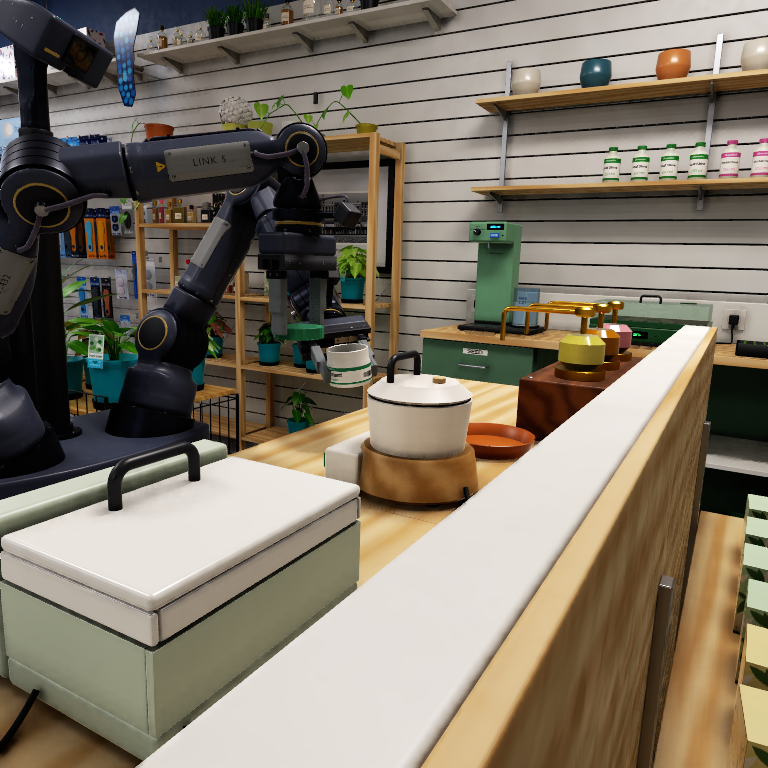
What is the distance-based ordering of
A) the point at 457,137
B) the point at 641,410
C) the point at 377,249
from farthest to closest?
the point at 377,249, the point at 457,137, the point at 641,410

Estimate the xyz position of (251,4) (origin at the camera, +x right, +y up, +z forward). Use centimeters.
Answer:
(-70.6, 202.1, 334.2)

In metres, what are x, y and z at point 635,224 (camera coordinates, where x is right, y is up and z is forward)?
(1.106, 0.702, 2.761)

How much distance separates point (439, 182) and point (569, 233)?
717 millimetres

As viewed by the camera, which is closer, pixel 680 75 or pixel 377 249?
pixel 680 75

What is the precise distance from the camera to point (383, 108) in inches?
128.84

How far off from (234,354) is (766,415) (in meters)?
2.893

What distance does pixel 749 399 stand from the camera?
8.612 feet

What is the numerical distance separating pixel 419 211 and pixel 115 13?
8.673 feet

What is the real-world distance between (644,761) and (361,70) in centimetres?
339.4

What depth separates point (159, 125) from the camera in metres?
3.677

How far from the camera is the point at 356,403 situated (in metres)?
3.624

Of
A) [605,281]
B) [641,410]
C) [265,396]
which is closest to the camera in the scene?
[641,410]

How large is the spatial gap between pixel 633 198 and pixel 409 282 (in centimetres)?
115.9

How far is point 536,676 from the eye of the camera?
6.31 inches

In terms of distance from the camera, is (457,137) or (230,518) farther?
(457,137)

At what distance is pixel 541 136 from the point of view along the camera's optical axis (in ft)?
9.523

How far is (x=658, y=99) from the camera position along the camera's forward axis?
104.47 inches

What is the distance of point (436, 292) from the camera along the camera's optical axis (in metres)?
3.276

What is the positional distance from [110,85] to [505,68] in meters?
2.790

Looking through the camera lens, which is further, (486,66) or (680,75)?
(486,66)

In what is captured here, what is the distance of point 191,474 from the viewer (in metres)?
0.473

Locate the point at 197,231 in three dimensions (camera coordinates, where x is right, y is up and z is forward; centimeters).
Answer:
(-119.9, 98.1, 403.6)
